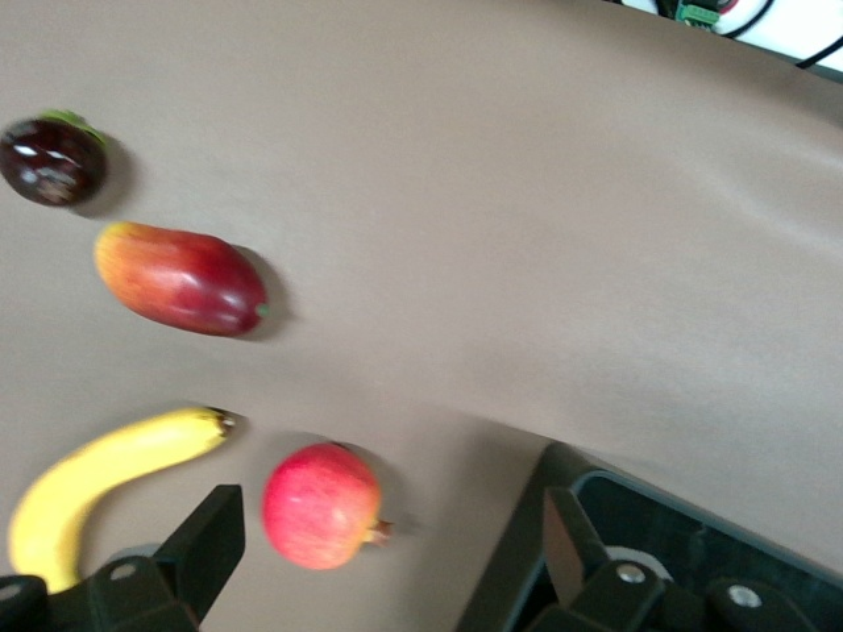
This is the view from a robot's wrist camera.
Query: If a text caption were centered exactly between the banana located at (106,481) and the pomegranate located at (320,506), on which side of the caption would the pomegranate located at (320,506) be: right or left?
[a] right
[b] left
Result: a
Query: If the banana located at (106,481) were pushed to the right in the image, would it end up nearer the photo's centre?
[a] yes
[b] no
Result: a
